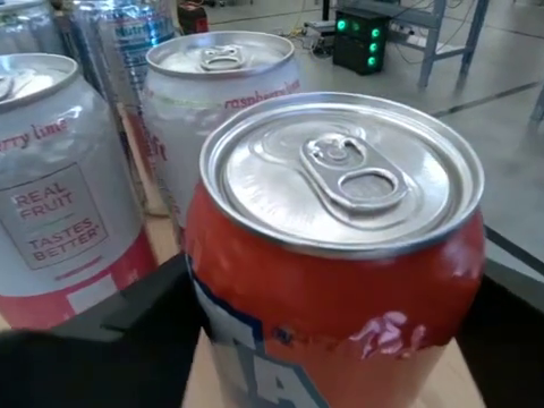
Only counting the approach direction, the raspberry cans near (218, 102) is forward of the fingertip plane by 0.03 m.
The sideways and vertical offset from the gripper's axis to the raspberry cans near (218, 102) is 0.03 m left and 0.04 m up.
